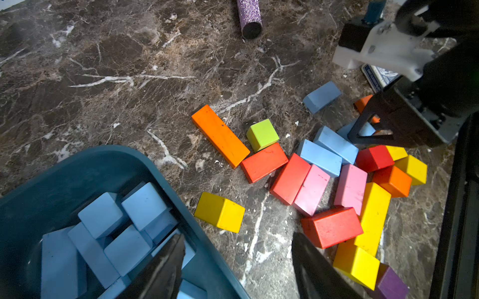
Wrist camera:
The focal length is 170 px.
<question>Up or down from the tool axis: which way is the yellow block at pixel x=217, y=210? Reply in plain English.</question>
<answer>In gripper coordinates, the vertical direction toward the yellow block at pixel x=217, y=210 is down.</answer>
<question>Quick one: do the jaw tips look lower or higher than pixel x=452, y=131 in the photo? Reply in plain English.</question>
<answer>The jaw tips are lower in the photo.</answer>
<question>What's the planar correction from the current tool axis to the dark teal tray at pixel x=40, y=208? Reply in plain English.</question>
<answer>To line the gripper up with the dark teal tray at pixel x=40, y=208 in its own frame, it should move 17.8 cm to the left and 3.0 cm down.</answer>
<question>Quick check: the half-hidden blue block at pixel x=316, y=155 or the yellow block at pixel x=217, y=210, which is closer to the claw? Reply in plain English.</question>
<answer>It's the yellow block.</answer>
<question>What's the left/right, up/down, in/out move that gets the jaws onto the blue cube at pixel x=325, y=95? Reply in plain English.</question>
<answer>14.8 cm to the right, 3.2 cm up and 21.9 cm forward to get there.</answer>
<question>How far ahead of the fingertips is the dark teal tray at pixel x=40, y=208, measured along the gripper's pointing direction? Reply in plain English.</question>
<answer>Estimated 5.0 cm.</answer>
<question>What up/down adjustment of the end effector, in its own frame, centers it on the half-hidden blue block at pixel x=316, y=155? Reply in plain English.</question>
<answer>The TCP, moving up or down in the gripper's frame to center on the half-hidden blue block at pixel x=316, y=155, needs to go 3.2 cm down.</answer>
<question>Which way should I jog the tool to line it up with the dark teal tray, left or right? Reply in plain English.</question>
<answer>Going by the photo, left.</answer>
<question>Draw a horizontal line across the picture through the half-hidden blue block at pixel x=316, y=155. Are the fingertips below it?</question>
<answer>Yes.</answer>
